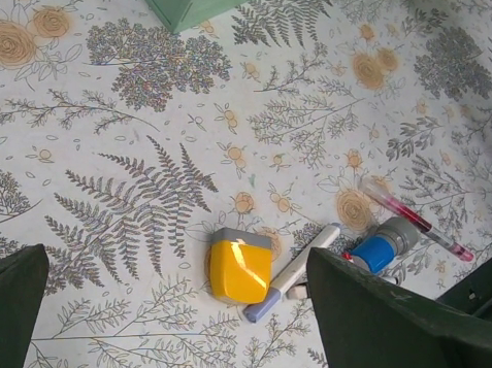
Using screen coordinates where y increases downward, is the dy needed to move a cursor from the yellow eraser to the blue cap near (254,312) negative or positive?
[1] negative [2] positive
2
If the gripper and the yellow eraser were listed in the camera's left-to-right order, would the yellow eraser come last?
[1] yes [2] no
1
